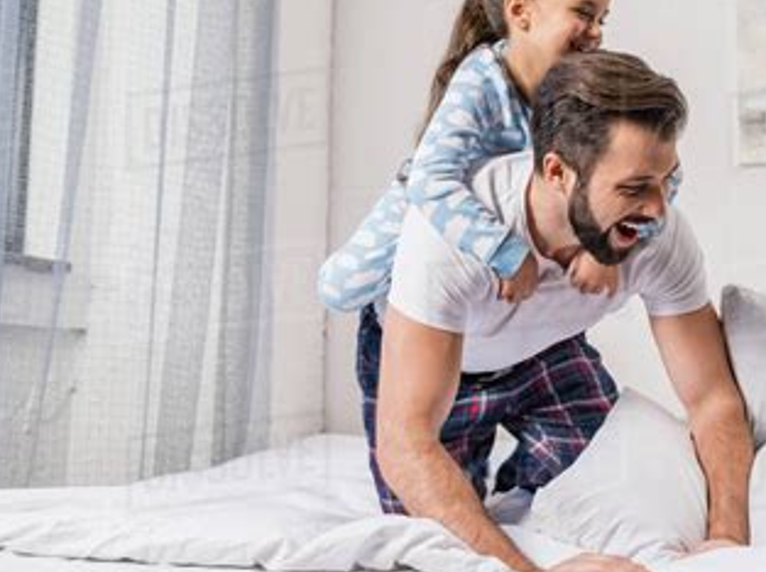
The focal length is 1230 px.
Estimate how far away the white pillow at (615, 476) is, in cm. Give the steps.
Edge pixels: (523, 518), (705, 517)
Physical size ≈ 22.5 cm
Size in the image = sqrt((705 - 523)^2 + (518 - 517)^2) = 182 px
Distance = focal length * physical size / size in the image = 1230 * 22.5 / 182 = 152.1 cm
